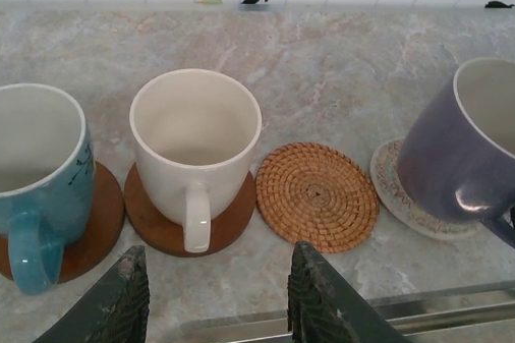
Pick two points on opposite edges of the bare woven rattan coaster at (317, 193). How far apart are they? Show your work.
Real span ≈ 10.6 cm
Opposite edges: (258, 172), (375, 223)
Span in the image = sqrt((375 - 258)^2 + (223 - 172)^2) = 128 px
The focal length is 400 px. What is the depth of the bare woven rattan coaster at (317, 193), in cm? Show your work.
Depth = focal length * real span / span in the image = 400 * 10.6 / 128 = 33.1 cm
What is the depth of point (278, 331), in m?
0.27
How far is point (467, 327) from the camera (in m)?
0.29
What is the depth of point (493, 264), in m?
0.32
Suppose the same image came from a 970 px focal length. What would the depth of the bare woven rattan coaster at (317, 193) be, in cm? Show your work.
Depth = focal length * real span / span in the image = 970 * 10.6 / 128 = 80.3 cm
